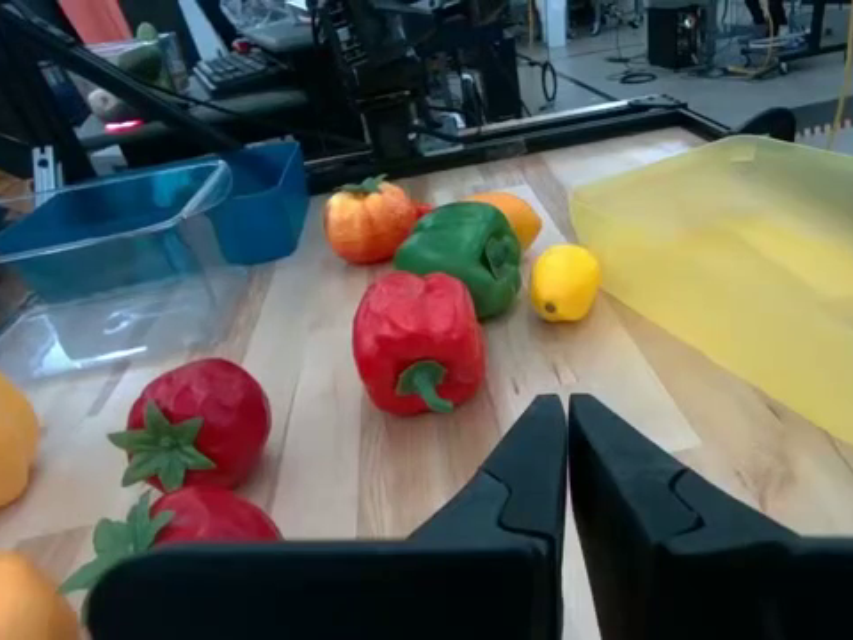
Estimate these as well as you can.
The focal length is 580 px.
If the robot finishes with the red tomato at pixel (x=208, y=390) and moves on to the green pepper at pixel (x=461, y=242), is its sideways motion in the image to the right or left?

right

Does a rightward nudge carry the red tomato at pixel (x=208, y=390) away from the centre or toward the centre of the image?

toward the centre

